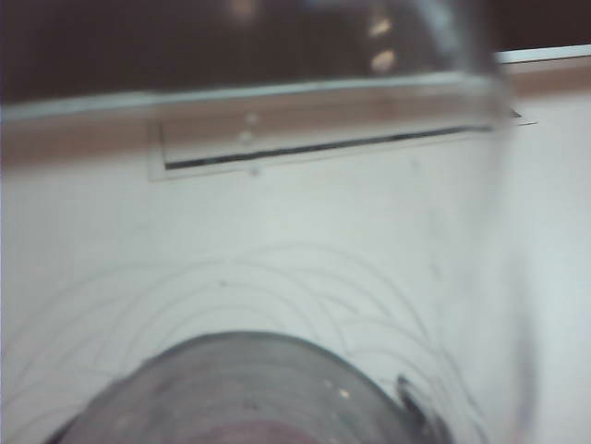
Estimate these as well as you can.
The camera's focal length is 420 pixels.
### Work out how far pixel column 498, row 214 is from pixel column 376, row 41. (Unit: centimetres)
27.0 centimetres.

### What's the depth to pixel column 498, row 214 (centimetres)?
32.9 centimetres.

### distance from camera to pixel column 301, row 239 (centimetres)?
30.0 centimetres.

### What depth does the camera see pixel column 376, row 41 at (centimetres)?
49.1 centimetres.

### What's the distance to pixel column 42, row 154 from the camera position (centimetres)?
37.2 centimetres.

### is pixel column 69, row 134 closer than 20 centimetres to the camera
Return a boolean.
False

